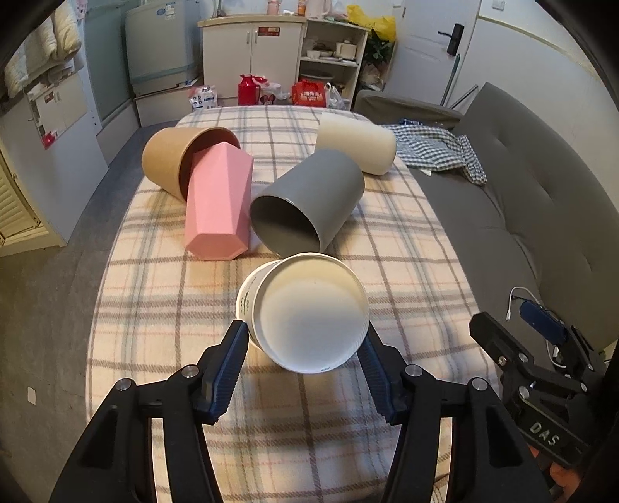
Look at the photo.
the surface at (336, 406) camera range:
152 mm
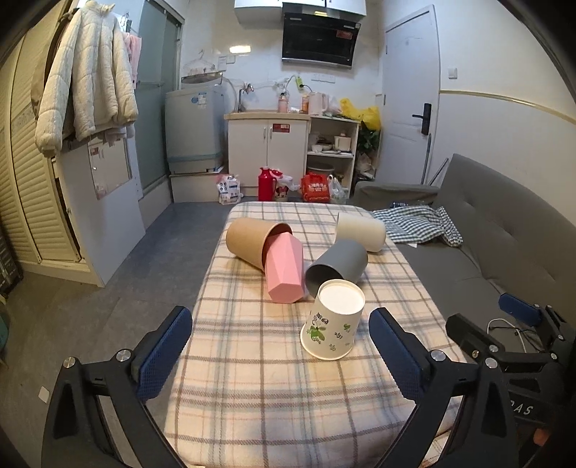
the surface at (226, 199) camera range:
1909 mm
